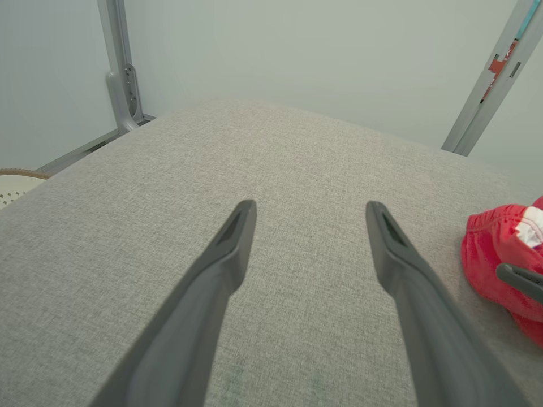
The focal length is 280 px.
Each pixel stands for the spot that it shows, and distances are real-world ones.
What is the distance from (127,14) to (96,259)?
2.966 feet

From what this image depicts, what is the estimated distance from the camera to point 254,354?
0.568 ft

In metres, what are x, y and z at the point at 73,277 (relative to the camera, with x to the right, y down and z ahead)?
(-0.136, 0.051, 0.202)

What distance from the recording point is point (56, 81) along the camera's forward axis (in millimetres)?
668

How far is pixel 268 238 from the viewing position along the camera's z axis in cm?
23.2

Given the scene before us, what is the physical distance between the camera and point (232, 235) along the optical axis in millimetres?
87

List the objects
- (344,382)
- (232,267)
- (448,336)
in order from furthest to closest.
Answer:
(344,382) → (232,267) → (448,336)

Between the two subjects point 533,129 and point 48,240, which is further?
point 533,129

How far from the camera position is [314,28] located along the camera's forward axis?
0.66m

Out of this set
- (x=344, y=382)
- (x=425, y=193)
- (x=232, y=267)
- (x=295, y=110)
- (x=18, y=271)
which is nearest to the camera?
(x=232, y=267)

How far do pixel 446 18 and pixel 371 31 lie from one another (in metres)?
0.16

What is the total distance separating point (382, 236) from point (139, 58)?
3.424 ft

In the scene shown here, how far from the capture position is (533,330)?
0.565 feet

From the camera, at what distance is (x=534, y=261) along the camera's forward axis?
0.14 m

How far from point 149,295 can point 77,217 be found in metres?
0.10

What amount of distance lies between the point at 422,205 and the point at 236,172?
20.2cm

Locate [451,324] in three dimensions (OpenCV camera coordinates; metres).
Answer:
(0.040, 0.027, 0.058)

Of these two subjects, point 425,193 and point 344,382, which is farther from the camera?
point 425,193

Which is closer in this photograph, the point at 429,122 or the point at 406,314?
the point at 406,314

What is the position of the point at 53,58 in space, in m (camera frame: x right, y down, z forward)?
(-0.494, -0.329, 0.642)

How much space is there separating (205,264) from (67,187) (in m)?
0.26

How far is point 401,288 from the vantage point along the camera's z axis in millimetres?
73

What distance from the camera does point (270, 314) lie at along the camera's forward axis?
7.45 inches
